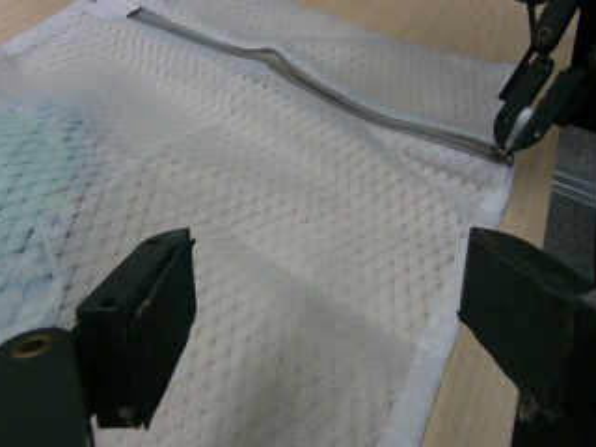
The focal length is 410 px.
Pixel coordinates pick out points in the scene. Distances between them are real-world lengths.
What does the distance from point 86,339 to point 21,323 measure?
0.100 m

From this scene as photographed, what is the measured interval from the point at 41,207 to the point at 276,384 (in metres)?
0.116

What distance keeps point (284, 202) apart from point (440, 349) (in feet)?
0.300

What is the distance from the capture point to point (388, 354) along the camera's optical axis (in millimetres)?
151

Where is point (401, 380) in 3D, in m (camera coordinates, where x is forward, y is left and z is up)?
(0.145, -0.037, -0.057)

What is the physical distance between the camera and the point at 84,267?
15.7 cm

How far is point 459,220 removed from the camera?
0.189m

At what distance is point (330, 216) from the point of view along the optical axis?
18.6 cm

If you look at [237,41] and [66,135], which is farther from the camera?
[237,41]

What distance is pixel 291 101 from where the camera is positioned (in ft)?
0.753

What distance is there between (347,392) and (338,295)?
38 mm

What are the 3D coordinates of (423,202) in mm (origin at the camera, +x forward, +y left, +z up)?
(194, -60, 10)

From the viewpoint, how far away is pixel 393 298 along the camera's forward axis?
0.541ft

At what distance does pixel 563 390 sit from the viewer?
0.066 metres

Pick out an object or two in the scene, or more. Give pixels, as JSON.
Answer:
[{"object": "mesh", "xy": [276, 187]}]

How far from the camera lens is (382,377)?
146 millimetres

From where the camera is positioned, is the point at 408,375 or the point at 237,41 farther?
the point at 237,41

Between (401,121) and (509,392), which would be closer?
(509,392)
